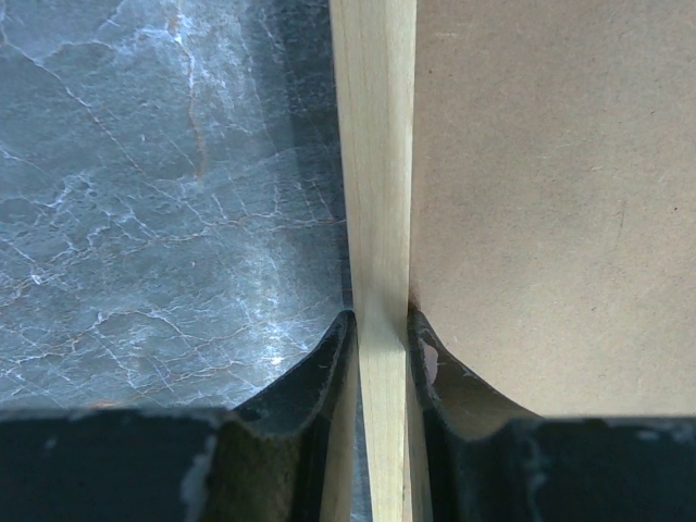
How far apart are the spot at <530, 195> and the spot at <303, 64> in real space, point to point? Answer in a sentence.
=> I get 6.9 cm.
What is the depth value of the spot at <144, 26>? Tell me briefly.
=> Close to 9.6 cm.
What is the distance between the camera and the spot at <303, 64>? Answer in a sentence.
=> It's roughly 10.2 cm from the lens.
Let me know the depth of the spot at <40, 151>. Tell me briefly.
=> 11.3 cm.
Please tell me the depth of the spot at <530, 195> as seen from the camera. Tell me briefly.
=> Somewhere near 12.6 cm.
Of the spot at <252, 251> and the spot at <311, 144>, which has the smaller depth? Tell me briefly.
=> The spot at <311, 144>, it seems.
the spot at <244, 117> further than 7 cm from cam
=> Yes
